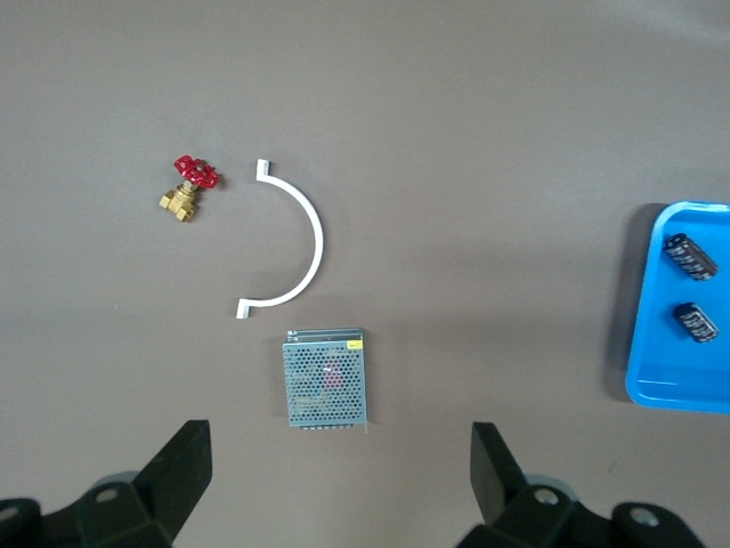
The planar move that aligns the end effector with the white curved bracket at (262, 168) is 5 inches left and 6 inches up.
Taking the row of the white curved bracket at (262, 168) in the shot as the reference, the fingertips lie below it.
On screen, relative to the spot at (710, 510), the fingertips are higher.
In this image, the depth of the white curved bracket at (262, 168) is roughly 21 inches.
